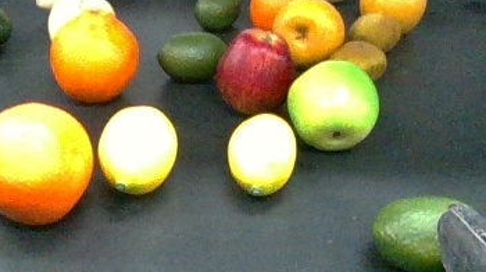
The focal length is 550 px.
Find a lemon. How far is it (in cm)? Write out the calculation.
Position in the image: (138, 149)
Edge pixels: (138, 106), (138, 194)
Size in the image = 194 - 106 = 88 px
True size ≈ 8.2 cm
Distance from the camera = focal length · true size / size in the image = 550 · 8.2 / 88 = 51.2 cm
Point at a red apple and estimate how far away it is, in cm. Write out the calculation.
Position in the image: (254, 70)
Edge pixels: (239, 111), (271, 32)
Size in the image = √((271 - 239)² + (111 - 32)²) = 85 px
True size ≈ 9.2 cm
Distance from the camera = focal length · true size / size in the image = 550 · 9.2 / 85 = 59.5 cm
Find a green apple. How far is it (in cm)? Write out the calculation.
Position in the image: (332, 104)
Edge pixels: (314, 66), (354, 146)
Size in the image = √((354 - 314)² + (146 - 66)²) = 89 px
True size ≈ 8.8 cm
Distance from the camera = focal length · true size / size in the image = 550 · 8.8 / 89 = 54.4 cm
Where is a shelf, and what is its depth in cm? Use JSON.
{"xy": [181, 261], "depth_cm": 42.5}
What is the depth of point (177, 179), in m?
0.508
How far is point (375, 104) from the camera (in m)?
0.538
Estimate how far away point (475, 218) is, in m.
0.092
